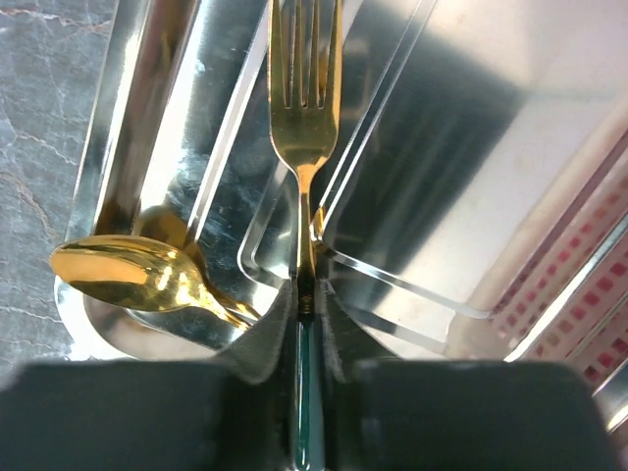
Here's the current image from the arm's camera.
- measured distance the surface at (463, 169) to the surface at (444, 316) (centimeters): 6.4
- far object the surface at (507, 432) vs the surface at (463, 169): surface at (463, 169)
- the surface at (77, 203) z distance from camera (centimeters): 14.0
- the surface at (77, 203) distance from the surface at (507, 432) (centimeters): 15.2
